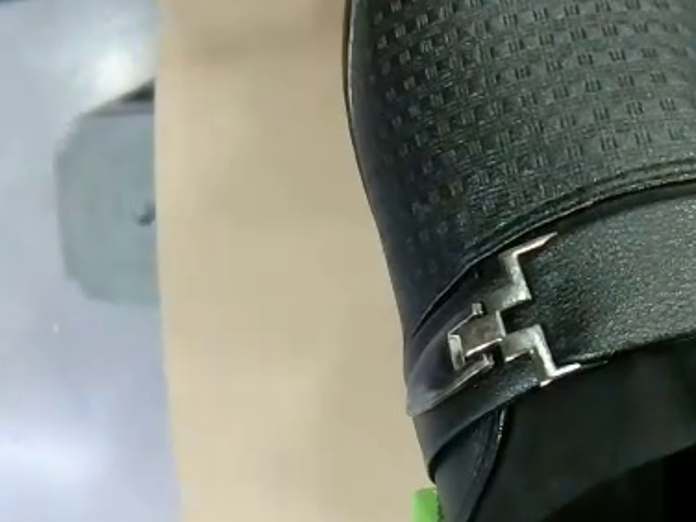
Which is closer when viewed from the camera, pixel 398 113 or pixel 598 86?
pixel 598 86

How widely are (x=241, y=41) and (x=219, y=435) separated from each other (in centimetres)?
24.0

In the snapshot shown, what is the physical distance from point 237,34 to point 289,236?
0.12 m

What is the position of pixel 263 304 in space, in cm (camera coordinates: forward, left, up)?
(38.9, 4.9, -2.5)

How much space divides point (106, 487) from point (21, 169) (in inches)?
30.75

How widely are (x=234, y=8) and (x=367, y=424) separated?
0.26 metres

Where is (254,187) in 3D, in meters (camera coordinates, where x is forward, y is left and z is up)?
(0.370, 0.052, 0.041)

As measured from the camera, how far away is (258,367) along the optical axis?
40.0cm

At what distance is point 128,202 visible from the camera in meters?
1.06

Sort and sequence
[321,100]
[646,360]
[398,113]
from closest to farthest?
[646,360] < [398,113] < [321,100]

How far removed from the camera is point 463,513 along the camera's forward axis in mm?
108

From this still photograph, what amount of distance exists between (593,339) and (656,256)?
0.02 m

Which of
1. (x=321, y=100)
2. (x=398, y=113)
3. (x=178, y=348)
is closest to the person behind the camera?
(x=398, y=113)

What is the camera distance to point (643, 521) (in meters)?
0.13

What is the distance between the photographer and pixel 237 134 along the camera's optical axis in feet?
1.19

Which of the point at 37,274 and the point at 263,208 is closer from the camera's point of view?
the point at 263,208

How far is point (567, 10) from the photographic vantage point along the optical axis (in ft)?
0.35

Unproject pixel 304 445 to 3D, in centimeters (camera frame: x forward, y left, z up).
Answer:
(41.5, 2.9, -11.6)

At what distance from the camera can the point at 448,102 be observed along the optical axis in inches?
4.66

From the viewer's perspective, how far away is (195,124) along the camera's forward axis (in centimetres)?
36.1

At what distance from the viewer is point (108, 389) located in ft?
4.72

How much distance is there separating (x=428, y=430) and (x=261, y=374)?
296mm

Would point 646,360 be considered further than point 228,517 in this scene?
No
